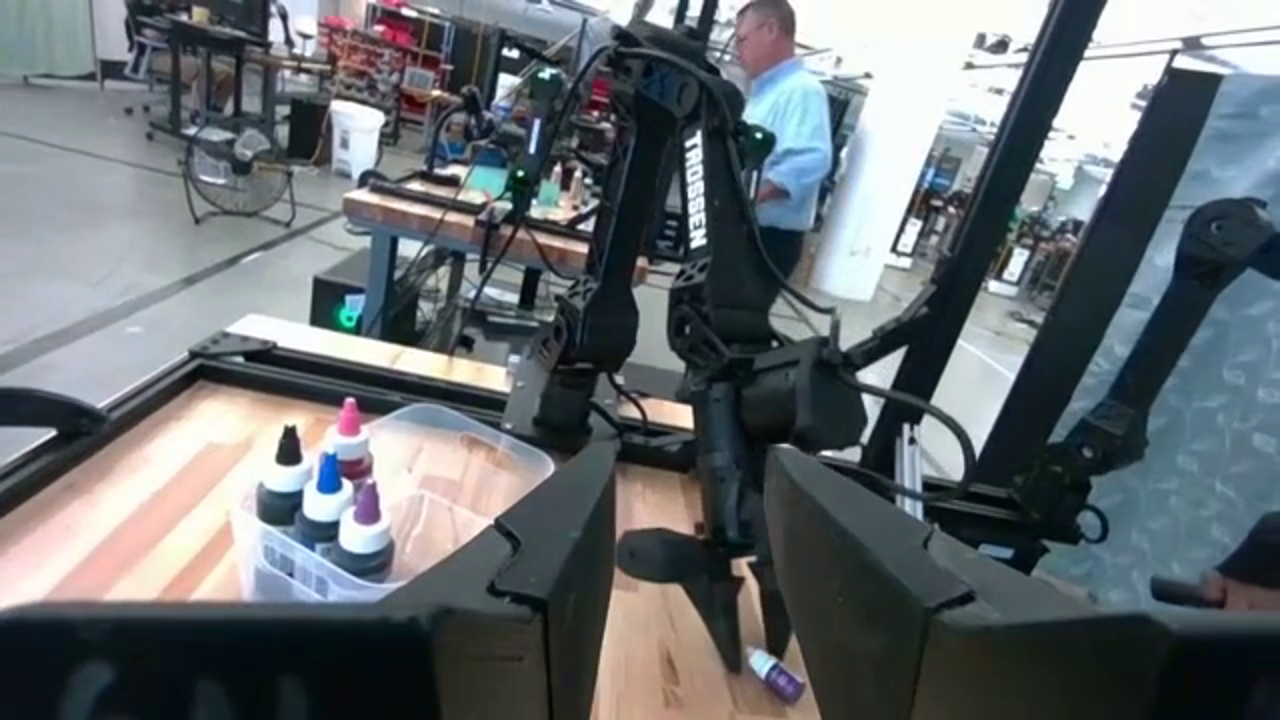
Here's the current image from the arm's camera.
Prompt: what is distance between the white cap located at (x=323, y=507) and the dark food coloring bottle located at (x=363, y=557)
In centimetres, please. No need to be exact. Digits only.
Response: 4

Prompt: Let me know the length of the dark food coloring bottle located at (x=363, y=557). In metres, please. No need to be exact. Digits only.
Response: 0.04

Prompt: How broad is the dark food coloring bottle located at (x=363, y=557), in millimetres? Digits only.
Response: 28

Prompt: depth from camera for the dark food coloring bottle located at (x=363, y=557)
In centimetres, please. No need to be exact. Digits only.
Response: 36

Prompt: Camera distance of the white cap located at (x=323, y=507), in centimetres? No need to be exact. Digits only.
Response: 38

